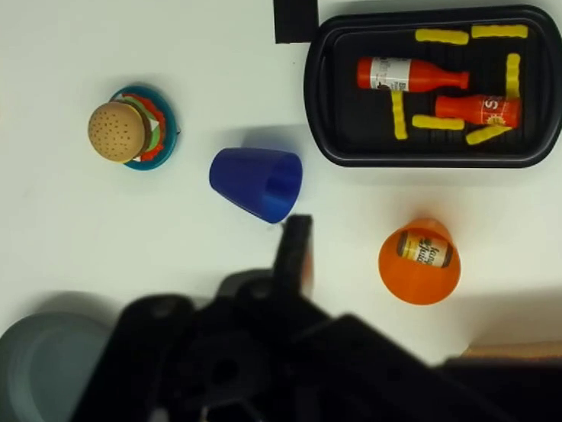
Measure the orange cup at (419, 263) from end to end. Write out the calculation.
Actual size ≈ 8.1 cm
Edge pixels: (399, 229), (442, 301)
Size in pixels = √((442 - 399)² + (301 - 229)²) = 84 px
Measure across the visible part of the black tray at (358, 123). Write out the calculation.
Actual size ≈ 15.3 cm
Edge pixels: (436, 10), (436, 167)
Size in pixels = 167 - 10 = 157 px
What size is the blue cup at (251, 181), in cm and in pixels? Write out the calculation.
Actual size ≈ 10.1 cm
Edge pixels: (209, 175), (300, 190)
Size in pixels = √((300 - 209)² + (190 - 175)²) = 92 px
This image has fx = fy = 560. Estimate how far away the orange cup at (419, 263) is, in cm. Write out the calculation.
Depth = focal length · actual size / size in pixels = 560 · 8.1 / 84 = 54.0 cm
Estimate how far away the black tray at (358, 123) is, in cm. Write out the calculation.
Depth = focal length · actual size / size in pixels = 560 · 15.3 / 157 = 54.6 cm
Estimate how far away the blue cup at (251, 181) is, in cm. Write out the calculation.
Depth = focal length · actual size / size in pixels = 560 · 10.1 / 92 = 61.5 cm
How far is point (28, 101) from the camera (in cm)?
69.6
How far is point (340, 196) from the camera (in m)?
0.62
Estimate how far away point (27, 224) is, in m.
0.73
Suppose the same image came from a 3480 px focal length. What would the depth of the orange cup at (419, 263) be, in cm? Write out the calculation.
Depth = focal length · actual size / size in pixels = 3480 · 8.1 / 84 = 335.6 cm
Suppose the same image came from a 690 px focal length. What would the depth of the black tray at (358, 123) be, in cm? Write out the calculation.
Depth = focal length · actual size / size in pixels = 690 · 15.3 / 157 = 67.2 cm
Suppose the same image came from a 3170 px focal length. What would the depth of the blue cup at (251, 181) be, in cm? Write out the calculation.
Depth = focal length · actual size / size in pixels = 3170 · 10.1 / 92 = 348.0 cm
